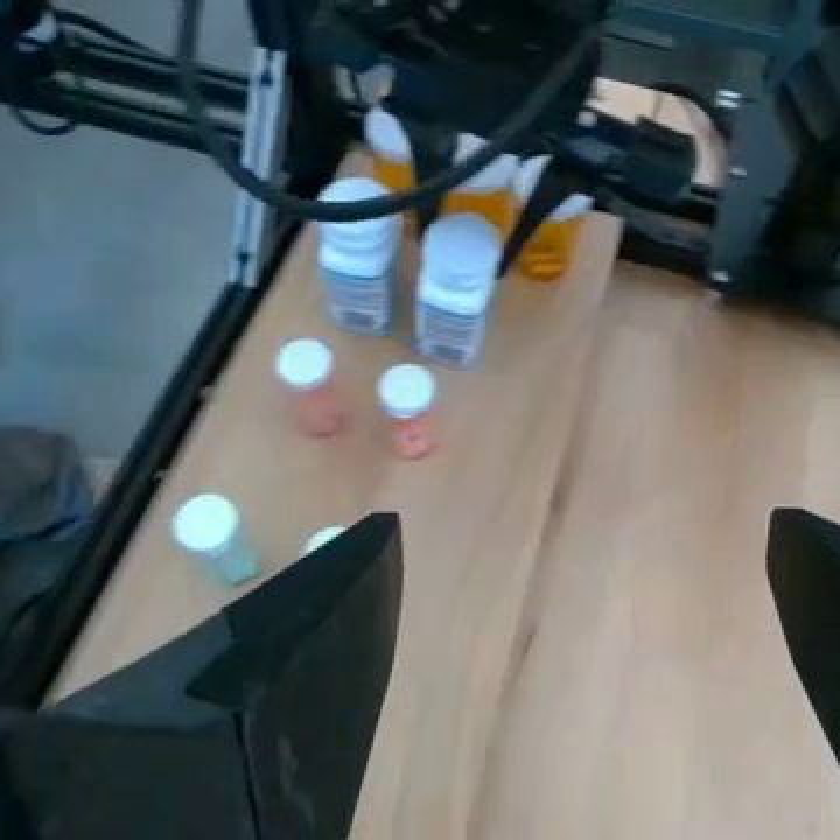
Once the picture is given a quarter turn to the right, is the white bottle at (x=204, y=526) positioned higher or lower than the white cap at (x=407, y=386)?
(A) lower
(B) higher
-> B
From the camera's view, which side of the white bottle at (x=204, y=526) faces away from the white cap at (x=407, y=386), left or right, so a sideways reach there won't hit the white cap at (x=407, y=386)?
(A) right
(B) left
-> B
